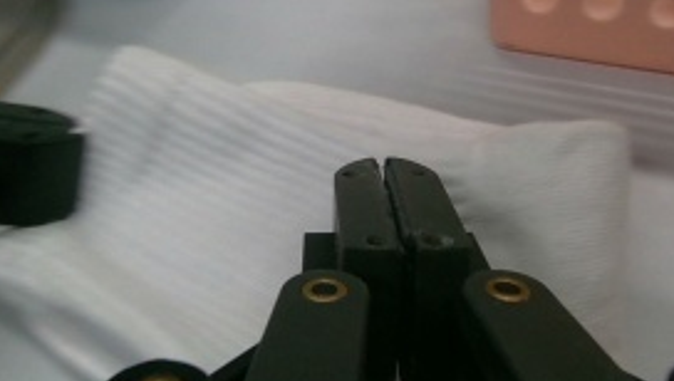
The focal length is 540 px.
* **the spot at (x=35, y=362) distance from lens:** 13 centimetres
* **the spot at (x=53, y=139) observed depth:** 10 centimetres
* **the spot at (x=318, y=65) distance to camera:** 17 centimetres
* **the spot at (x=246, y=181) depth (from camera):** 12 centimetres
* **more distant: the spot at (x=447, y=325) or the spot at (x=147, y=293):** The spot at (x=147, y=293)
